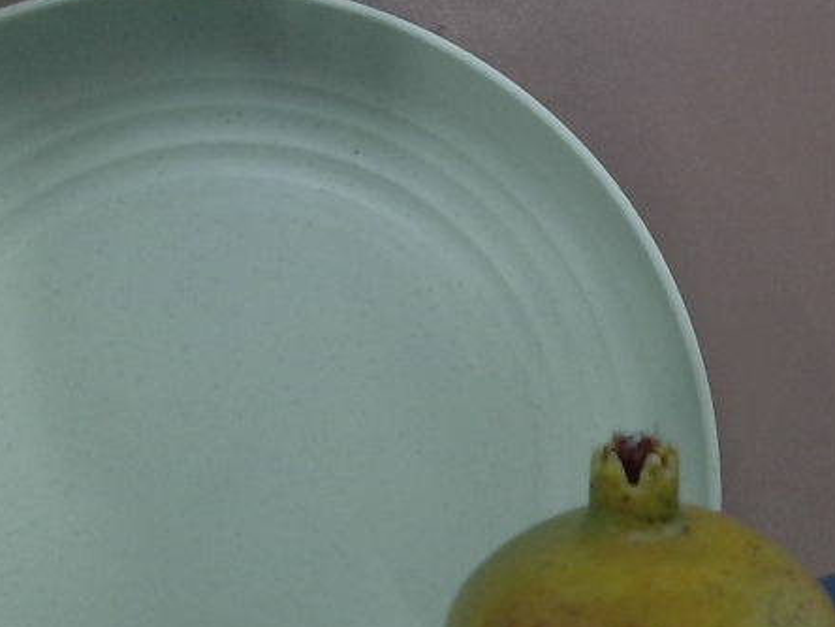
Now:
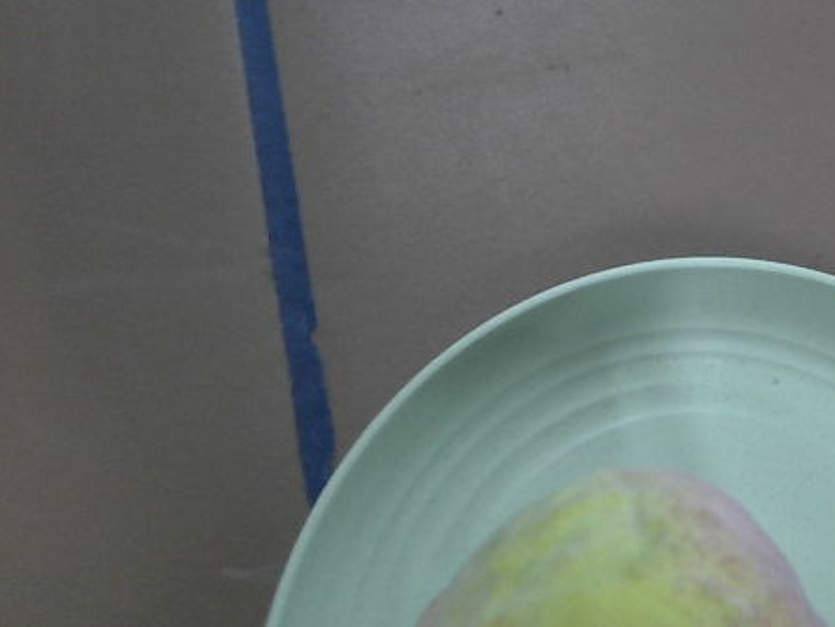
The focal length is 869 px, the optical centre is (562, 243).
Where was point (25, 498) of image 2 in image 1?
out of view
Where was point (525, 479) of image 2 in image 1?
[12, 227]
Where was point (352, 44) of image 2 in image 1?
out of view
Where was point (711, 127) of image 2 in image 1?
out of view
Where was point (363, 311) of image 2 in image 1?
out of view
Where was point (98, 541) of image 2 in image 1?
out of view
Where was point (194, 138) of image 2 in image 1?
out of view
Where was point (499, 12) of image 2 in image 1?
out of view
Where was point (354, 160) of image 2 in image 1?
out of view
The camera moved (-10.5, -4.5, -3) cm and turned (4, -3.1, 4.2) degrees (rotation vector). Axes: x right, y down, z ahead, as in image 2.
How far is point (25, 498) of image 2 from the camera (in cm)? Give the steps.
Match in image 1: out of view, so can't triangulate
Estimated depth ≈ 23.4 cm
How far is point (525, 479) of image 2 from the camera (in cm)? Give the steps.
Match in image 1: (12, 227)
Lens distortion: small
Corrected for the turn = (12, 227) rotated by (-4, 3.1, -4.2) degrees = (77, 325)
Disparity in x = 77 - 525 = -448 px
Pixels from centre = 77 - 562 = -485 px
Depth = (focal length * move right - pixels from centre * move ahead) / disparity = (869 * (-10.5) - (-485) * (-3)) / (-448) = (-9124.5 - 1455) / (-448) = -10579.5 / (-448) = 23.6 cm
